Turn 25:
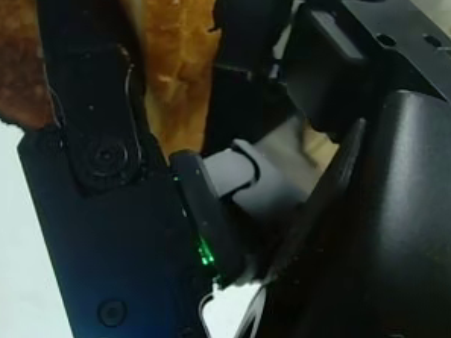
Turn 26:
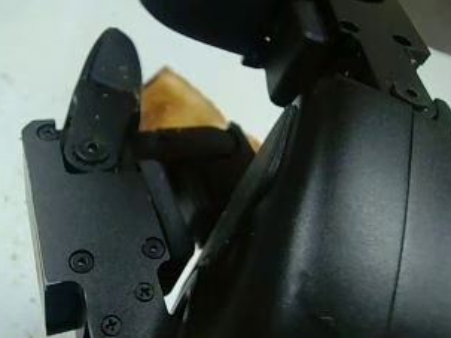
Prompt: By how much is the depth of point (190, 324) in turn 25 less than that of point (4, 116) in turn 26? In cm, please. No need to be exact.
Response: 20 centimetres

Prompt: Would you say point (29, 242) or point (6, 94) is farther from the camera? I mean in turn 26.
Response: Point (6, 94)

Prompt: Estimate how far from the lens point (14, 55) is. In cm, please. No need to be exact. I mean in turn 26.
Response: 29 centimetres

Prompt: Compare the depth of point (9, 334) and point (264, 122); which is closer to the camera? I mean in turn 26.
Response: Point (9, 334)

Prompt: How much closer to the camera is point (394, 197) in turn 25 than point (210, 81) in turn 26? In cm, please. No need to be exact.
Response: 28 centimetres

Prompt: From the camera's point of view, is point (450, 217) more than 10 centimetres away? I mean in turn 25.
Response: No

